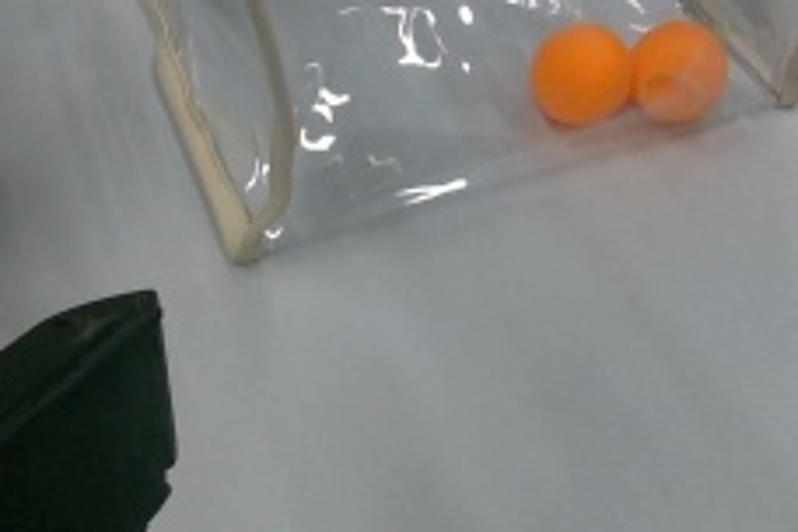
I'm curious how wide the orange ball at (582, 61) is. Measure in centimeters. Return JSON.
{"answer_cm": 3.6}
